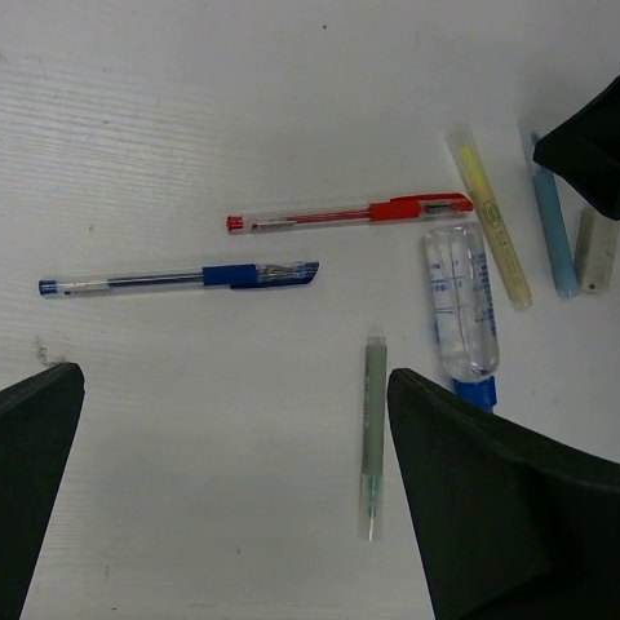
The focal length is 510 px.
Need the left-right offset of the light blue pen near (561, 261) wrt the fingertips. 0.201 m right
Is the red pen near (429, 206) less than 0.48 m from the gripper's fingertips? Yes or no? Yes
Where's the yellow pen near (460, 138) relative to the claw, left or right? Right
